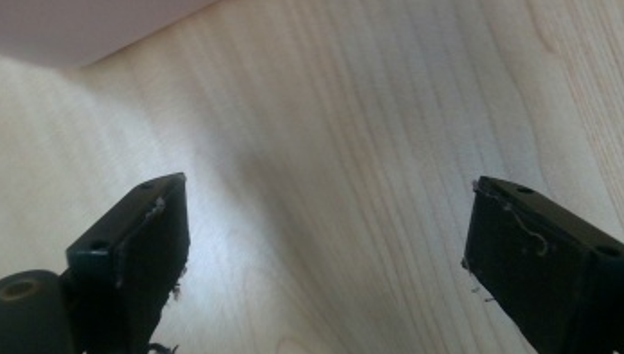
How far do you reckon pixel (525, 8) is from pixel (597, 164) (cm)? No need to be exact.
6 cm
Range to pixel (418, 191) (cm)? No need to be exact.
14 cm
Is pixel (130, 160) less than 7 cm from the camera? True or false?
false
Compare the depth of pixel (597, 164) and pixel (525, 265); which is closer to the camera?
pixel (525, 265)
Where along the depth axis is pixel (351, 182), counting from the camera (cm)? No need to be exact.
14 cm
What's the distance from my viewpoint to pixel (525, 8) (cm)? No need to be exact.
14 cm
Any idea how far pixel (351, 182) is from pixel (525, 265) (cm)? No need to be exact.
7 cm
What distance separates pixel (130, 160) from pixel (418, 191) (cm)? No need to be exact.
10 cm
